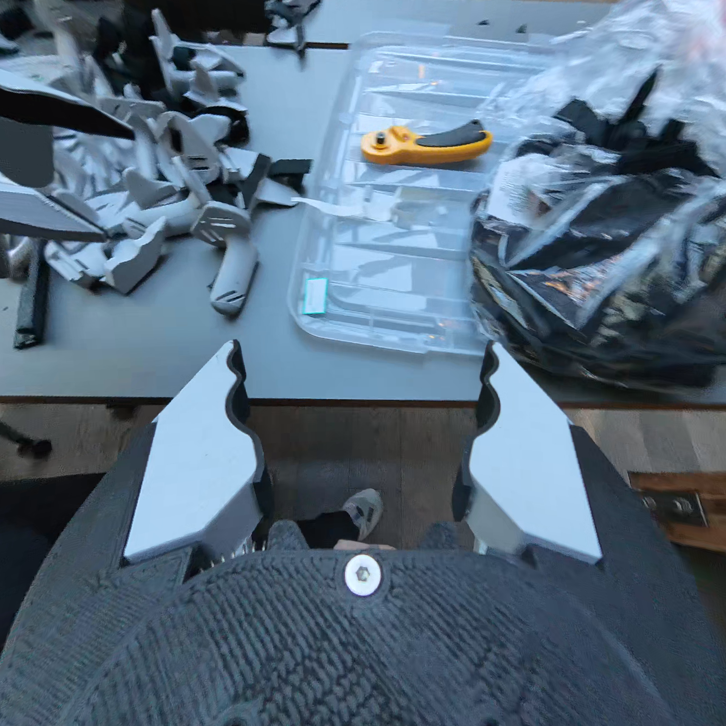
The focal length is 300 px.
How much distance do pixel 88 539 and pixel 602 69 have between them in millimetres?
487

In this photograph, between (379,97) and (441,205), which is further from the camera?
(379,97)

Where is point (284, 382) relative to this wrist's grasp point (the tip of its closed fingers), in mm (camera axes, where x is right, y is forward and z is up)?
(-75, 141, -33)

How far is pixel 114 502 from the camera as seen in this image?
64mm

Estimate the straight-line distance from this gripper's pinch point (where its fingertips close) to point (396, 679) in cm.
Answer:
12.6

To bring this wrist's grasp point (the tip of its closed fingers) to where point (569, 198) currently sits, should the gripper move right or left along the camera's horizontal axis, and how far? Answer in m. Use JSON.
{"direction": "right", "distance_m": 0.176}

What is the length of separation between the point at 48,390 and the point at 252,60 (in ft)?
1.802

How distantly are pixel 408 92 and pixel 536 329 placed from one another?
0.426m

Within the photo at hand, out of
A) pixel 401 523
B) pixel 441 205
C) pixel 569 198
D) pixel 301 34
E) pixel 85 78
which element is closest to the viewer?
pixel 569 198

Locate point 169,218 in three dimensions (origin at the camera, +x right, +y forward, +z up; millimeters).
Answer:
(-213, 335, 159)

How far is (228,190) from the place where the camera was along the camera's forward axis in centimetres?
36.8

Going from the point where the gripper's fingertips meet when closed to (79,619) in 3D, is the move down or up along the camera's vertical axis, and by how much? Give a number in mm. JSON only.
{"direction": "down", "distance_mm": 55}

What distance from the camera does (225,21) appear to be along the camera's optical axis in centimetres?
53.6

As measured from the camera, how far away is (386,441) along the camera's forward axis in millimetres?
1016

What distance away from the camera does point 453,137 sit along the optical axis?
38.3cm

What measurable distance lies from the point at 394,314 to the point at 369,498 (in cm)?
72.7

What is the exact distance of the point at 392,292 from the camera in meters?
0.324

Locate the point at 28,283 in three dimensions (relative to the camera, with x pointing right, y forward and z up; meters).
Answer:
(-0.332, 0.302, 0.079)

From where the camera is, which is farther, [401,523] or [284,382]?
[401,523]

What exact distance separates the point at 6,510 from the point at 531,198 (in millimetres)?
628

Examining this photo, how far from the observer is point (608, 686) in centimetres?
3.9

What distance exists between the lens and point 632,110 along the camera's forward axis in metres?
0.280

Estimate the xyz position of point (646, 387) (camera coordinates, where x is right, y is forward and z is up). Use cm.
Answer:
(23.6, 25.4, -2.0)

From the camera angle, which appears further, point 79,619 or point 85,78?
point 85,78

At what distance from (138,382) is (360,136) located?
1.323ft

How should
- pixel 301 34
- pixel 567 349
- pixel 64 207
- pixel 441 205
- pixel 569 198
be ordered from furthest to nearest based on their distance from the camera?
pixel 301 34 > pixel 441 205 > pixel 569 198 > pixel 567 349 > pixel 64 207

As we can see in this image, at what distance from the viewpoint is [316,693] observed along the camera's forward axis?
0.038 meters
